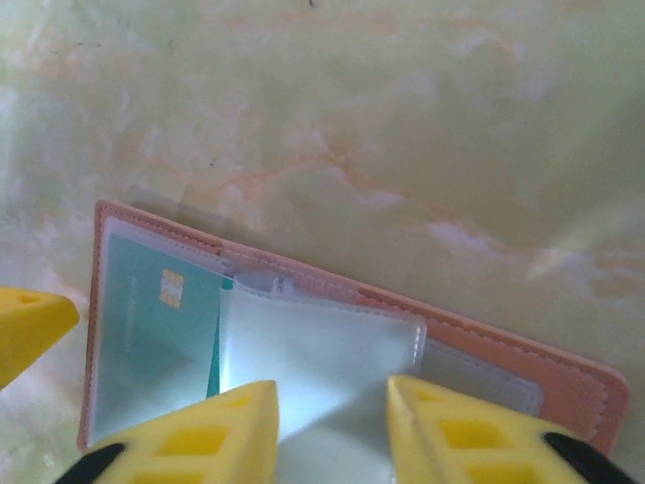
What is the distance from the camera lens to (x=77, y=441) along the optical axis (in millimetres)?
168

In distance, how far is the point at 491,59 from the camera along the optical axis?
0.274ft

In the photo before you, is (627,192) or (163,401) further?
(163,401)

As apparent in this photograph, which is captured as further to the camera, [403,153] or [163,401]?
[163,401]

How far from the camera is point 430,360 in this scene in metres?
0.092

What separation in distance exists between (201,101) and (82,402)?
137mm

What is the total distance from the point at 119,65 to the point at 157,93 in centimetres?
2.4

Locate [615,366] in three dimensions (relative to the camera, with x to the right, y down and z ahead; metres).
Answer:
(0.058, 0.025, 0.077)

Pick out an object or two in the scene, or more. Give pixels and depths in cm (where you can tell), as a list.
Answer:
- holder [484, 348]: 8.7 cm
- loose clear sleeve page [323, 353]

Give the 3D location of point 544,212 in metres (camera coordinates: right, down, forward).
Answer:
(0.046, -0.006, 0.081)

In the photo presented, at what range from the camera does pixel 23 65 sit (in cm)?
16.8

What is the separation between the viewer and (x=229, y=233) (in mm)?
121

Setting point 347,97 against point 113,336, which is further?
point 113,336

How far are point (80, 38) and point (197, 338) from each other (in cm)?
12.5

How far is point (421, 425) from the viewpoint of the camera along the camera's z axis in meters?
0.068

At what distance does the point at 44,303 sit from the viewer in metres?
0.144

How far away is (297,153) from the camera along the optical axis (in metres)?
0.108

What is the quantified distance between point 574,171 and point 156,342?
125 millimetres
